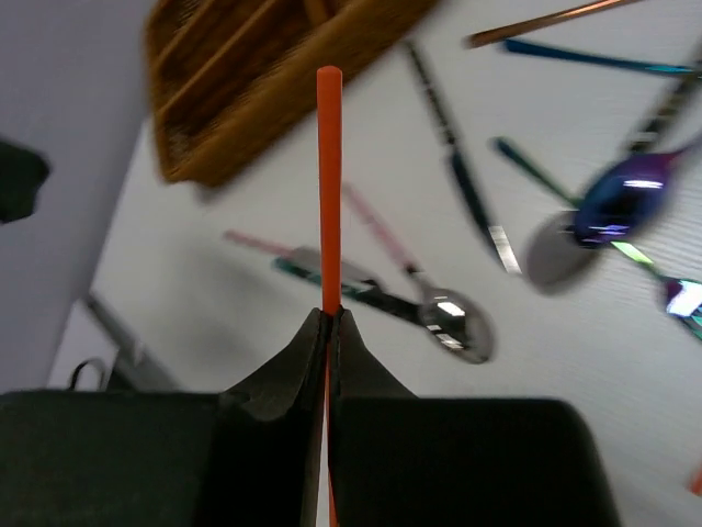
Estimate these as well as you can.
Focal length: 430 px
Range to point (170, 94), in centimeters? 57.6 centimeters.
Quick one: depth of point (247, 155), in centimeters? 49.2 centimeters.
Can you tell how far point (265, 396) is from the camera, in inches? 2.9 inches.
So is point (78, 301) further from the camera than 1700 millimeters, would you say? No.
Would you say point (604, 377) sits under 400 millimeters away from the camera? Yes.
